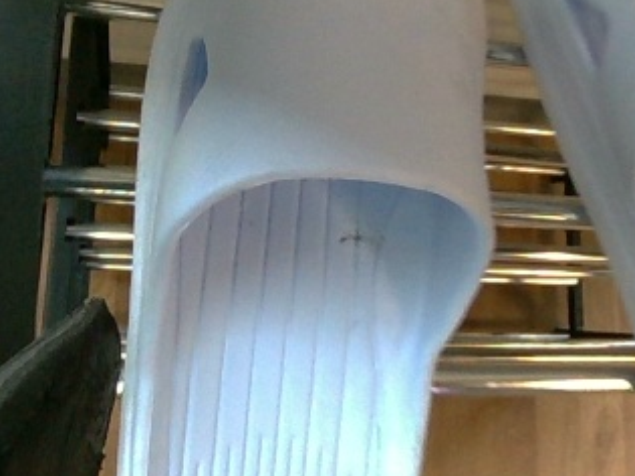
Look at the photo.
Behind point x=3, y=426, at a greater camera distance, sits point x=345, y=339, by 17.0 cm.
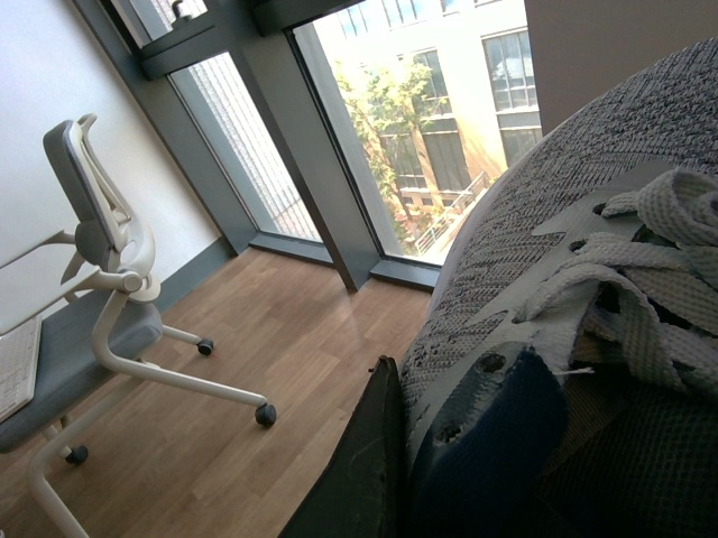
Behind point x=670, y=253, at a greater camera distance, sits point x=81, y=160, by 77.0 cm.
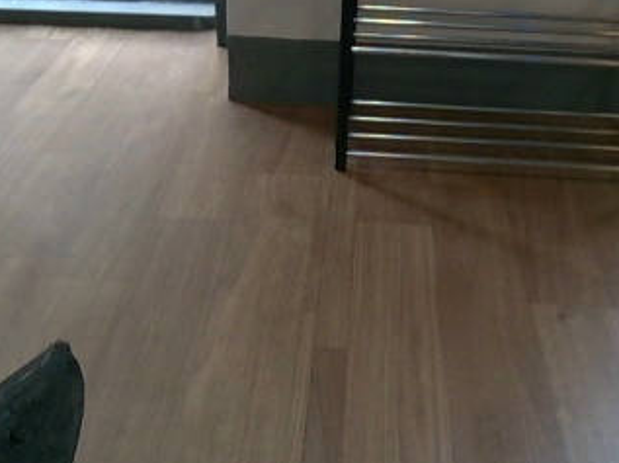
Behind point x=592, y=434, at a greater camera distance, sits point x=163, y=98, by 61.5 cm.
